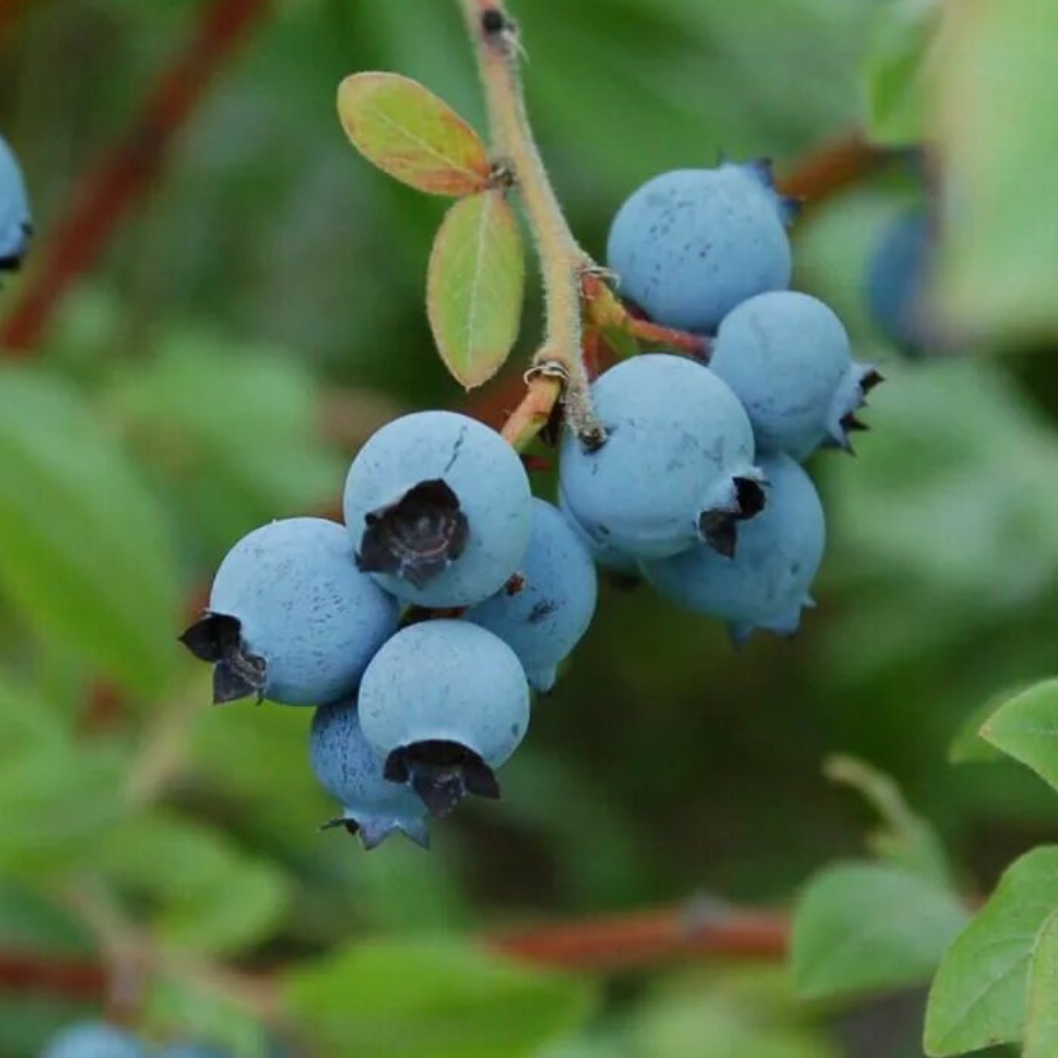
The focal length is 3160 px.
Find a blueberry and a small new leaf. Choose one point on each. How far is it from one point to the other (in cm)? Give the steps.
Blueberry: at (291, 616), depth ≈ 17.7 cm
Small new leaf: at (475, 287), depth ≈ 18.7 cm
Difference in the image plane ≈ 2.2 cm
Depth difference = 18.7 - 17.7 = 1.0 cm
Distance = √(difference in the image plane² + depth difference²) = √(2.2² + 1.0²) = 2.4 cm
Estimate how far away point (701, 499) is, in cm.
17.7
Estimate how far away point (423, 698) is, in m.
0.172
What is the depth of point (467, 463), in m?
0.171
